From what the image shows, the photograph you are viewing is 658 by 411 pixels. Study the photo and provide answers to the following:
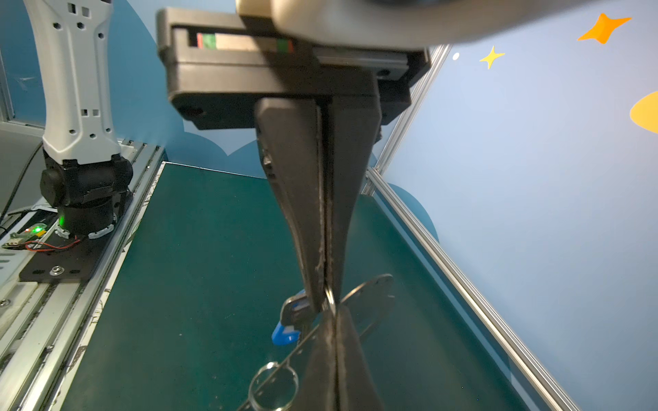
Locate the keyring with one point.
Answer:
(377,295)

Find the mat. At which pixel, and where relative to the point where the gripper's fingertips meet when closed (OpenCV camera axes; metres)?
[199, 271], offset (-0.234, 0.086, 0.319)

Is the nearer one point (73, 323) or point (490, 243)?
point (73, 323)

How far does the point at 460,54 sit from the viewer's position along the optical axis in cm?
73.9

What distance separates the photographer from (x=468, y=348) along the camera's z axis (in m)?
0.512

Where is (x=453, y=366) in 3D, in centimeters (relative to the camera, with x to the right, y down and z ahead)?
(24.5, 33.0, 45.9)

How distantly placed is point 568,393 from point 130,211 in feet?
2.888

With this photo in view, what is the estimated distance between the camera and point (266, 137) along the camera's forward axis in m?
0.082

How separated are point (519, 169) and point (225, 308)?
2.242 feet

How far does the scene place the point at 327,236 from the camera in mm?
98

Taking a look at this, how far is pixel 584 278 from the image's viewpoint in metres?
0.431

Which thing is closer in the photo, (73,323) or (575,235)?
(73,323)

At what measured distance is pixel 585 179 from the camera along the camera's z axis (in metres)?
0.448

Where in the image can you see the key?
[284,332]

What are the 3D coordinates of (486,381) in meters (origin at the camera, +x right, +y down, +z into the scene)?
(0.314, 0.360, 0.463)

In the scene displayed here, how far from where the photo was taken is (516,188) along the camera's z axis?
547 mm

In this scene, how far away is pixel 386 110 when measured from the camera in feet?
0.361

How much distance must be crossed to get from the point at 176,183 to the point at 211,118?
0.583 m

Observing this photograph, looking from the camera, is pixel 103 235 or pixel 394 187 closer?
pixel 103 235

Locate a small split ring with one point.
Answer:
(330, 295)

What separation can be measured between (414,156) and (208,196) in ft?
2.241
